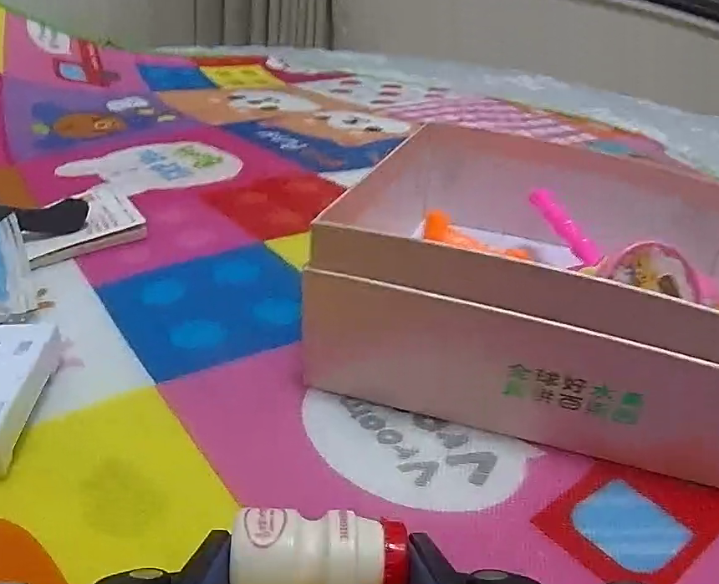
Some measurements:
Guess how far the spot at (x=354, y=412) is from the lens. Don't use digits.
twenty-three centimetres

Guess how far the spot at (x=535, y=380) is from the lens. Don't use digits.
twenty centimetres

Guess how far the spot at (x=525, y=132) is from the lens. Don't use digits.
sixty-six centimetres

